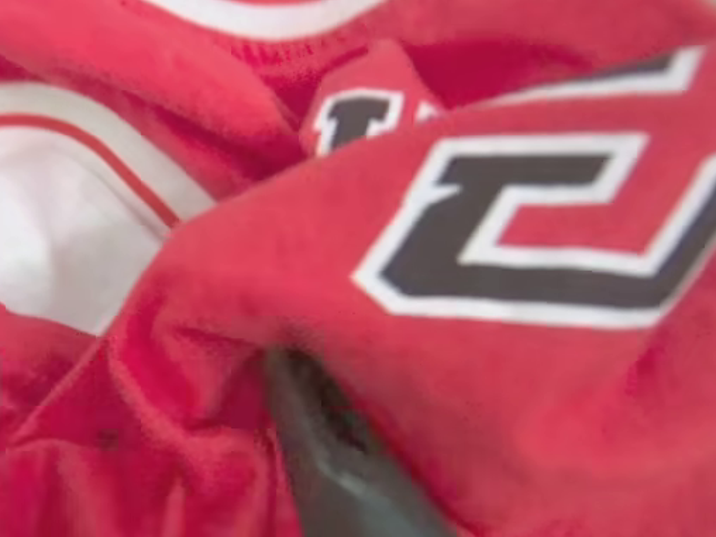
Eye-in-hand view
In this picture, how far from the camera is the surface at x=360, y=23? Tell me briefly.
The camera is 6.6 inches from the surface at x=360, y=23.

For the log: distance between the surface at x=264, y=128 and the surface at x=451, y=59? Tell me briefly.
They're about 1.6 inches apart.

In this picture, how far from the camera is the surface at x=451, y=54? Tell me briefly.
It's roughly 6.2 inches from the lens.

3 inches: is the surface at x=206, y=154 farther than that from the camera?
yes

Work out how far the surface at x=264, y=128 is from the camera's viewpoint. Tell me briefly.
The depth is 6.0 inches.

10 inches: is the surface at x=236, y=19 farther than that from the camera?
no

